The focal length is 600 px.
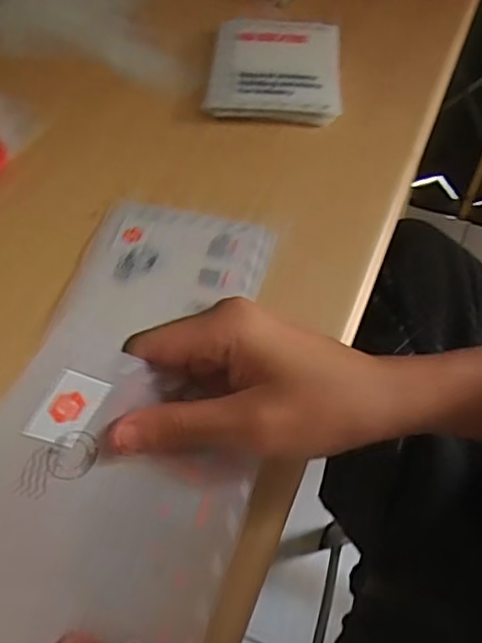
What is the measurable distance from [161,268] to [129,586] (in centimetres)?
20.5

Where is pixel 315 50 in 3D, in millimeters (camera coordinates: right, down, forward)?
(63, -226, 478)

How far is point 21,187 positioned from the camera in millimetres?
439

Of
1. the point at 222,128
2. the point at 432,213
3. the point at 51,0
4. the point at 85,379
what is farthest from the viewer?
the point at 432,213

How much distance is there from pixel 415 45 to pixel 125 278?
1.147ft

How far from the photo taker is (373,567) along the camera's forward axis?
1.590 ft

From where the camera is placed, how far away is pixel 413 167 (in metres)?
0.43

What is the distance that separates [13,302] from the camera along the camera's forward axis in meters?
0.40

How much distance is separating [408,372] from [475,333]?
1.033 ft

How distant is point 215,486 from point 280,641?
80.3cm

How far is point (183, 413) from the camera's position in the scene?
0.25 metres

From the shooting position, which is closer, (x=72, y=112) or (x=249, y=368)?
(x=249, y=368)

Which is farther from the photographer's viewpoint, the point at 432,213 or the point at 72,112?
the point at 432,213

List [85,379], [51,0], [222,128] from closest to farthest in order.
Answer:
[85,379]
[222,128]
[51,0]

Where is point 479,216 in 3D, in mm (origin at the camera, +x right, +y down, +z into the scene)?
(563, -247, 1349)

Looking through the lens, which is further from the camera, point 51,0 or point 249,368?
point 51,0

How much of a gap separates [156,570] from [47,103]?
1.220ft

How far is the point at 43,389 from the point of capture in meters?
0.23

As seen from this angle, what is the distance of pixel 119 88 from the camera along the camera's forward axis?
1.537 feet

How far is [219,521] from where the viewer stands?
10.08 inches

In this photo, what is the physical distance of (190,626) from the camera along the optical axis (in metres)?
0.25

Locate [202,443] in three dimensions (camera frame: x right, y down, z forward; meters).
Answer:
(-0.015, 0.049, 0.256)

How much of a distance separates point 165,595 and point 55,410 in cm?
8.3
